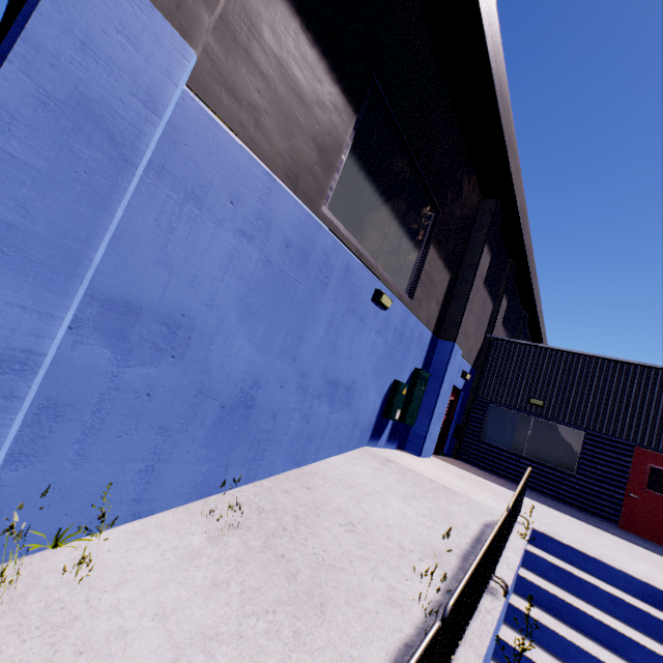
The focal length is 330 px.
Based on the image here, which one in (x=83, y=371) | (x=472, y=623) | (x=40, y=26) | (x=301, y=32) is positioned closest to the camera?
(x=40, y=26)

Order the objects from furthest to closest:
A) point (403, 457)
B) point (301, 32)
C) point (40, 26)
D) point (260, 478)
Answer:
1. point (403, 457)
2. point (260, 478)
3. point (301, 32)
4. point (40, 26)

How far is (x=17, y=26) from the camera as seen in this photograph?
2184 millimetres

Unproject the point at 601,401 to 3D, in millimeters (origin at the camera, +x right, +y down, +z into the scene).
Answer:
(8929, 2314, 10969)

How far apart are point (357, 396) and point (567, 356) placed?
9.15 m

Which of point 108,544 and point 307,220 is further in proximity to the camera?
point 307,220

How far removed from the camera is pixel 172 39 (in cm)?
286

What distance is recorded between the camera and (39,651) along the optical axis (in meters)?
2.41

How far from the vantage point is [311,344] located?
5.74m

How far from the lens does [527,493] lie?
10.3 m

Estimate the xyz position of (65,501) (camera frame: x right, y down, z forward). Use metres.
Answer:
(-2.66, 1.71, 3.32)

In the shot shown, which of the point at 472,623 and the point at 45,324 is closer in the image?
the point at 45,324

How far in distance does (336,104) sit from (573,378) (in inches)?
463

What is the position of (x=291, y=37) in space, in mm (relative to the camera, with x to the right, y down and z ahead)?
(-520, -3831, 4324)

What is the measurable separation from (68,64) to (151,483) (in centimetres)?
407

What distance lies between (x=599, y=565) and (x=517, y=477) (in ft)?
22.9

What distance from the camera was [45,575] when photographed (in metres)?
3.00

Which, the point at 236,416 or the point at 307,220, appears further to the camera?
the point at 307,220

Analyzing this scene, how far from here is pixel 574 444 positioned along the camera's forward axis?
11094mm

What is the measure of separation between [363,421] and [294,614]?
466cm

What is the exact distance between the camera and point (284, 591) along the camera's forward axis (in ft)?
11.0

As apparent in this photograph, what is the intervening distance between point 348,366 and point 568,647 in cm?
486

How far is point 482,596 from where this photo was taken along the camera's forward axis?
3594 millimetres
